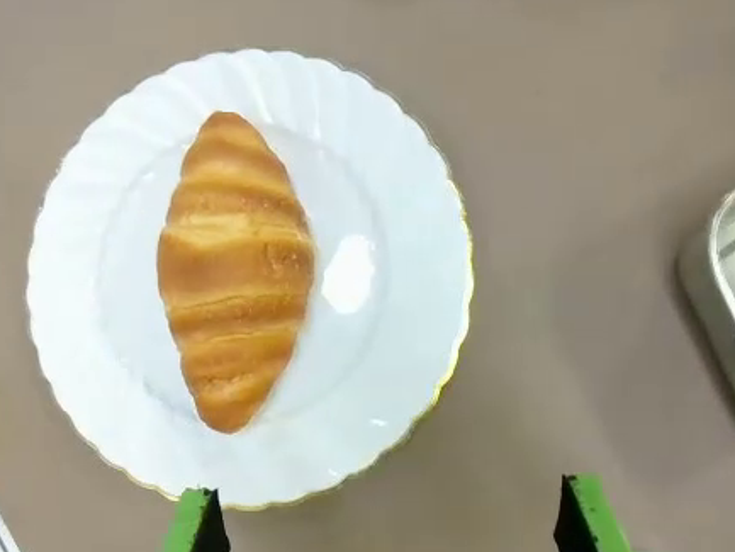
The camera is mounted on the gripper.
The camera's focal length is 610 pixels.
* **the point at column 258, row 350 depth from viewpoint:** 0.259 metres
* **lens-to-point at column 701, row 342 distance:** 0.278 metres
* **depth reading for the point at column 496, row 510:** 0.274 metres
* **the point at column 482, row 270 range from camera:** 0.290 metres
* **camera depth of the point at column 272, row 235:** 0.256 metres
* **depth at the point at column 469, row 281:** 0.274 metres
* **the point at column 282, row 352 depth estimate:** 0.269 metres
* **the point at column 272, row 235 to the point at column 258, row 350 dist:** 0.050 metres
